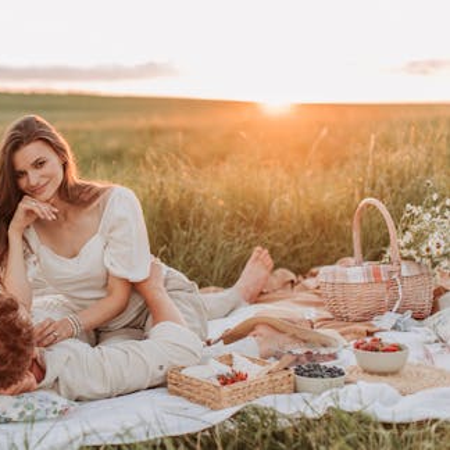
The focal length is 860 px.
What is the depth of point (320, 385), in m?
3.498
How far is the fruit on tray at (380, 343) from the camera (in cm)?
377.9
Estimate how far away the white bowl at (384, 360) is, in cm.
370.0
